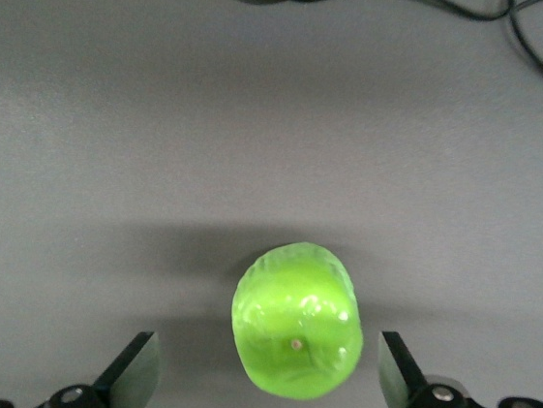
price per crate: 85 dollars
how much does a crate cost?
a crate costs 85 dollars.

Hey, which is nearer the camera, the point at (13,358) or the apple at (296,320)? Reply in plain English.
The apple at (296,320) is in front.

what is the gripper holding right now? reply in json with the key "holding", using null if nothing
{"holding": null}

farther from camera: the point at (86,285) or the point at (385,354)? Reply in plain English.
The point at (86,285) lies farther out.

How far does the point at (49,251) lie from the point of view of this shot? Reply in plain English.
That's 0.235m.

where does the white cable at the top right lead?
the cable is black, and it runs out of view

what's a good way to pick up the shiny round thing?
grip it gently around its sides

